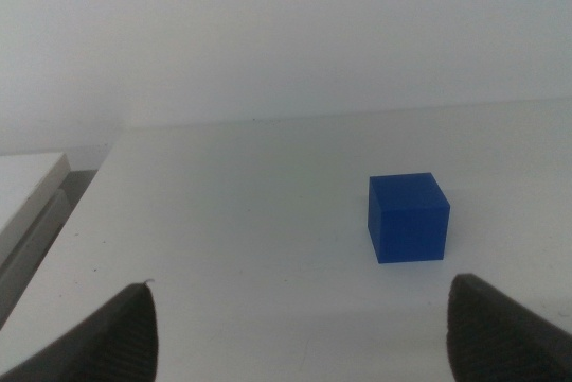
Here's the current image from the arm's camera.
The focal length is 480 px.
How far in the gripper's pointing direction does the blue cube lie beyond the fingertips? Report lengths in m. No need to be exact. 0.22
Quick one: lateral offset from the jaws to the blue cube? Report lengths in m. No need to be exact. right 0.09
